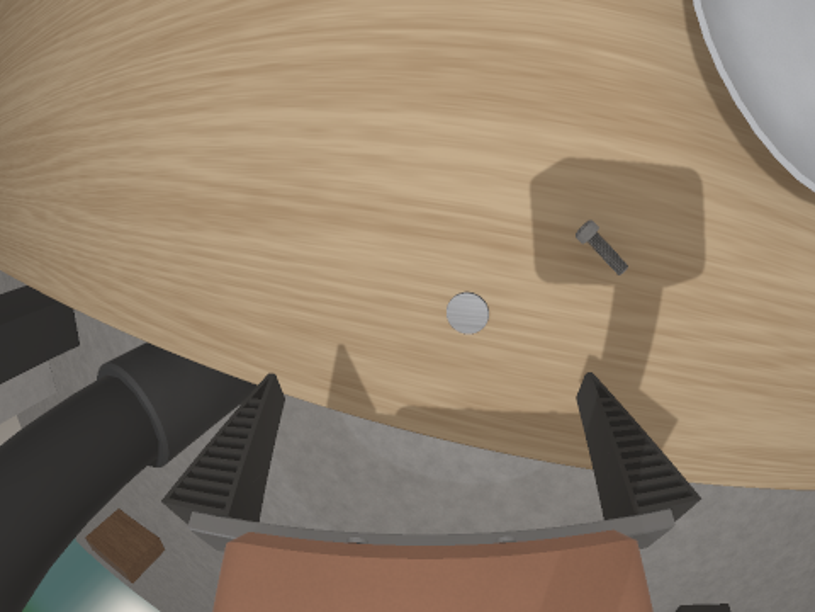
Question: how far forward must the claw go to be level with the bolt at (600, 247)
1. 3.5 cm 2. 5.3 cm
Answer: 1.

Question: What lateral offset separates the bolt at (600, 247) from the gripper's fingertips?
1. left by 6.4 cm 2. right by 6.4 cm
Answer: 2.

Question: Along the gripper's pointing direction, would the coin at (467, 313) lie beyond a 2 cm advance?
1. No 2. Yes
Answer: 2.

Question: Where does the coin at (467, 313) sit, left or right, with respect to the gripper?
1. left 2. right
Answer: 2.

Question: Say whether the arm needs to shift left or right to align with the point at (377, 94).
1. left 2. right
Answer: 1.

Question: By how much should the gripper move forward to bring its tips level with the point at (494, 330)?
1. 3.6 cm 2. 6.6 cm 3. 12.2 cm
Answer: 1.

